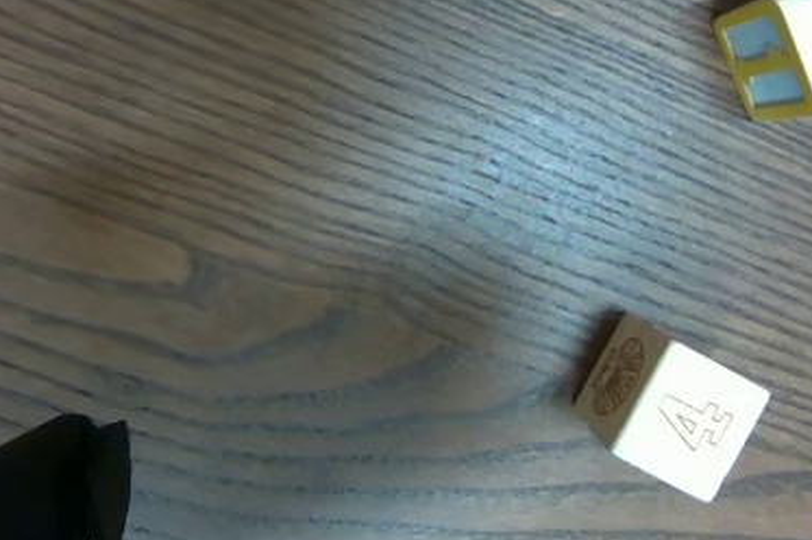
<question>The pale block located at [669, 406] on the left side of the tool? Reply YES or NO.</question>
<answer>NO</answer>
<question>Estimate the distance from the camera to the pale block located at [669, 406]. In centimetres, please. No need to be exact.</question>
<answer>16</answer>
